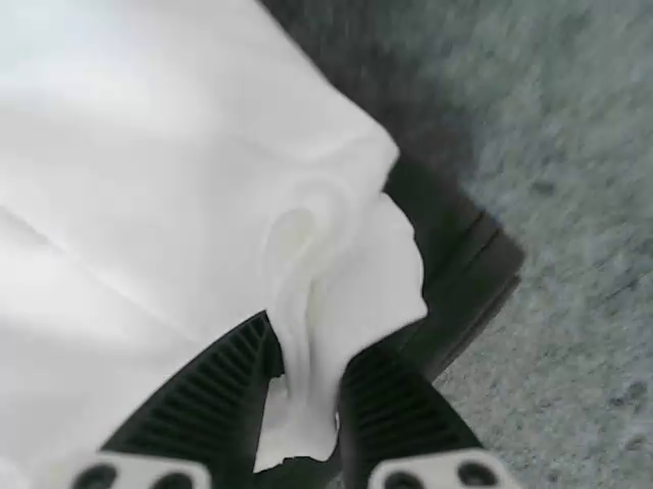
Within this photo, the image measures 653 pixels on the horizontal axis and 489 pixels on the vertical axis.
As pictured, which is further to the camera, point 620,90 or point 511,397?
point 511,397

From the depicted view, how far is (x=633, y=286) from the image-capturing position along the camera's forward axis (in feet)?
0.654

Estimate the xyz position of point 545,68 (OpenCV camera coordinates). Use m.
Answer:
(0.081, -0.068, 0.179)

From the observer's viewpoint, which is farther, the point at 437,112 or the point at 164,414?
the point at 437,112

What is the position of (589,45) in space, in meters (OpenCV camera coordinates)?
(0.097, -0.077, 0.177)

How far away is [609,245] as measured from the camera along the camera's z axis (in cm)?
19.5

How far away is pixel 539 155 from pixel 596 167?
2.4 cm

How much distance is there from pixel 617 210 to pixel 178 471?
0.192m

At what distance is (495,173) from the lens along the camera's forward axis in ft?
0.620

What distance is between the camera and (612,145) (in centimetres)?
18.5

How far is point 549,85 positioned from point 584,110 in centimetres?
1.7

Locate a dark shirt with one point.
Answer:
(459, 255)

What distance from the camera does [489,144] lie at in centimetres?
18.6

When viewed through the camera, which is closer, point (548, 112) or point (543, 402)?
point (548, 112)

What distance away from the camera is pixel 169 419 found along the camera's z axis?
0.085 meters

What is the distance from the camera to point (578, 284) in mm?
200

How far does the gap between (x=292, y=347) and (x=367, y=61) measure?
4.58 inches

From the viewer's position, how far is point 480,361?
0.210 metres
